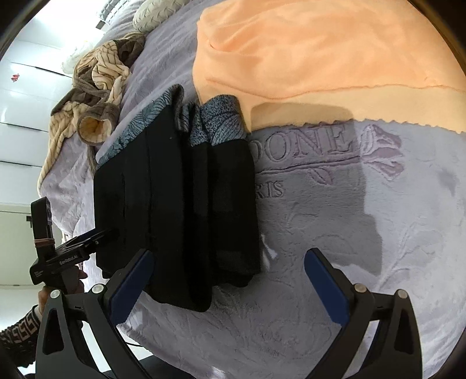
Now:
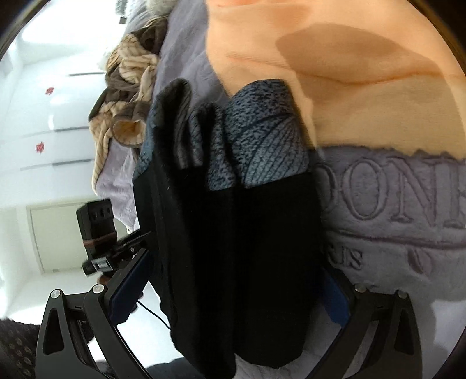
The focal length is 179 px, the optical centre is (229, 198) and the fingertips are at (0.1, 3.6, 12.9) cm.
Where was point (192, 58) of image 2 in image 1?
[173, 76]
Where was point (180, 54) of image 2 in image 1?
[161, 71]
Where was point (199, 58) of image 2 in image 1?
[182, 76]
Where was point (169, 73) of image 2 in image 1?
[147, 84]
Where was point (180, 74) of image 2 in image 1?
[157, 86]
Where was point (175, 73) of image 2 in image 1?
[152, 85]
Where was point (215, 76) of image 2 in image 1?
[192, 90]
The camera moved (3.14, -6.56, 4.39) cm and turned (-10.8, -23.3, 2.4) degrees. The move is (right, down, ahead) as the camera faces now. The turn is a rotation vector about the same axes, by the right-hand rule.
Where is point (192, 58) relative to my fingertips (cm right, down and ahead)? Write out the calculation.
Match in image 1: (173, 76)
Lens distortion: too large to triangulate
Depth ~ 14.5 cm
Right of the camera ~ -3.9 cm
Down from the camera ~ -14.9 cm
From the fingertips = (right, down, depth) - fingertips = (-3.9, -14.9, 14.5) - (0.1, 3.6, 12.9) = (-4.0, -18.5, 1.6) cm
Between the fingers? no
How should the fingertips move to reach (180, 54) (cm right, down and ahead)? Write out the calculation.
Match in image 1: (161, 71)
Lens distortion: too large to triangulate
Depth ~ 17.0 cm
Right of the camera ~ -6.2 cm
Down from the camera ~ -18.5 cm
From the fingertips = (right, down, depth) - fingertips = (-6.2, -18.5, 17.0) - (0.1, 3.6, 12.9) = (-6.3, -22.1, 4.1) cm
Between the fingers? no
